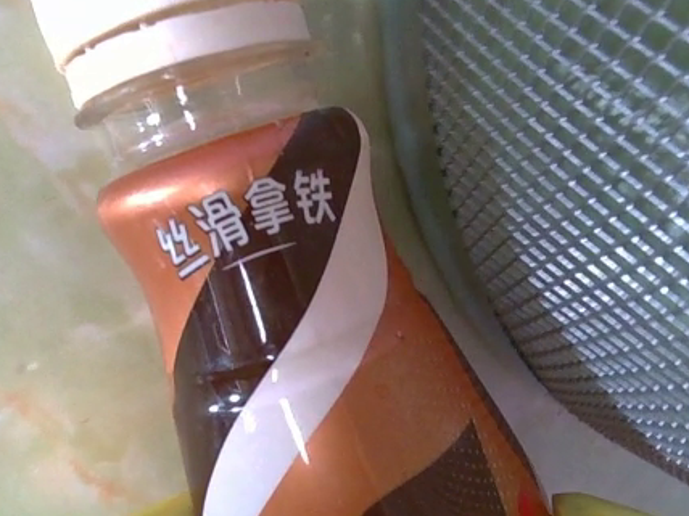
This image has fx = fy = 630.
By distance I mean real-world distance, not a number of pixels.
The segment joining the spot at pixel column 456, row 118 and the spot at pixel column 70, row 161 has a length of 6.4 cm.
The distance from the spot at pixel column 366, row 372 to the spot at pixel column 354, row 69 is 6.3 cm.
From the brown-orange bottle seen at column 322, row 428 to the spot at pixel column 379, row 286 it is 1.8 cm.
